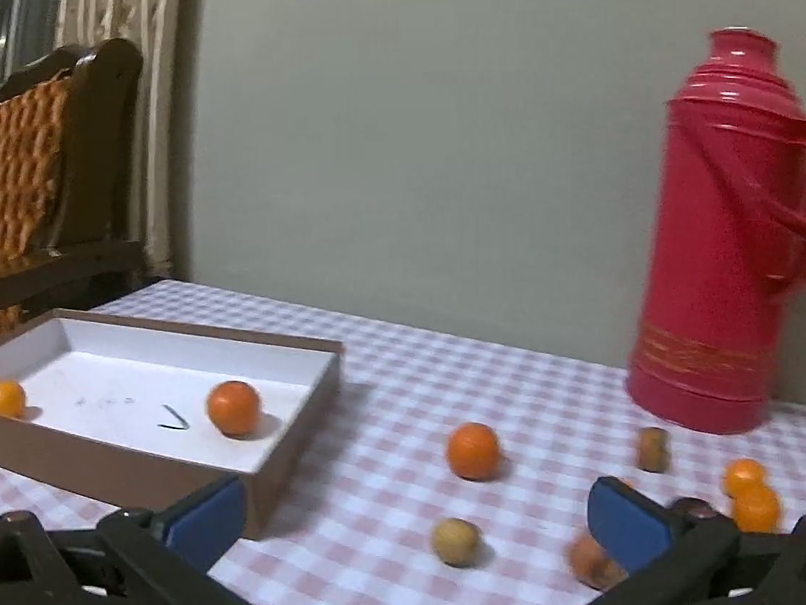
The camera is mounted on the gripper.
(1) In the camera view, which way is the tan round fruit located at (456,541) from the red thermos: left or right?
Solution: left
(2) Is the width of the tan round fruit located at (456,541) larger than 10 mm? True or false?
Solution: true
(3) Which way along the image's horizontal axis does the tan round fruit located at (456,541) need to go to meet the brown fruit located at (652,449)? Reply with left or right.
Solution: right
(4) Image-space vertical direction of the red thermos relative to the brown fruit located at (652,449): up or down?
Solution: up
